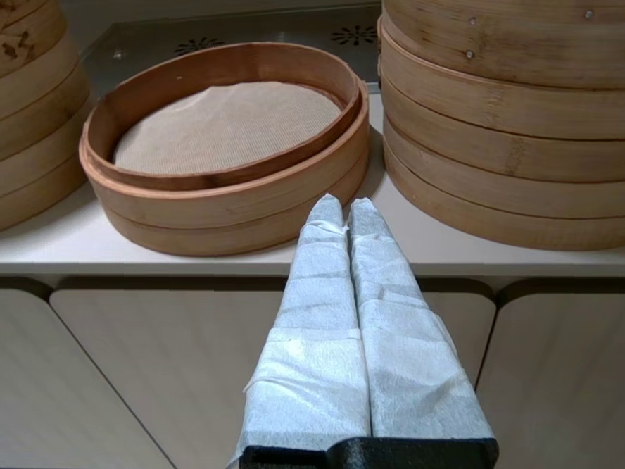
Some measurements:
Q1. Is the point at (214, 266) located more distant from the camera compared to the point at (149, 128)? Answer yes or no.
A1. No.

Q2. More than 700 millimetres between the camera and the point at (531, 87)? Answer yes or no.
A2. No.

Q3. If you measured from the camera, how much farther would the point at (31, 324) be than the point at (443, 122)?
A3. Approximately 167 millimetres.

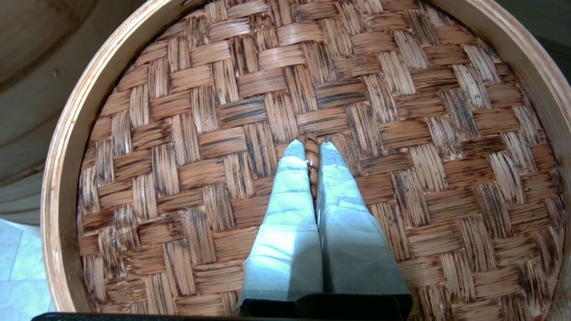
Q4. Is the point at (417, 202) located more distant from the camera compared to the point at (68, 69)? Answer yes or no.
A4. No.

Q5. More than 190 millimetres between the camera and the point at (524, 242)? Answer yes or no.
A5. No.

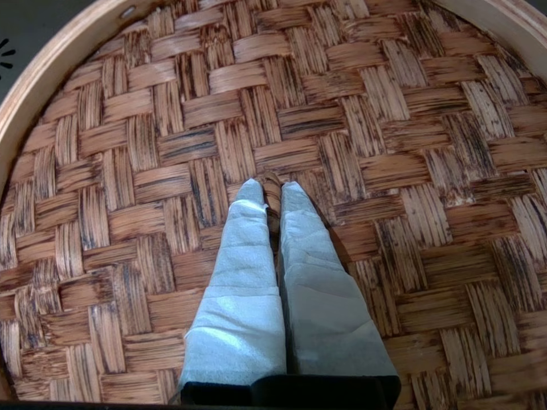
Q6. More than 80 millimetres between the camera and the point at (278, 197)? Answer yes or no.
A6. Yes.

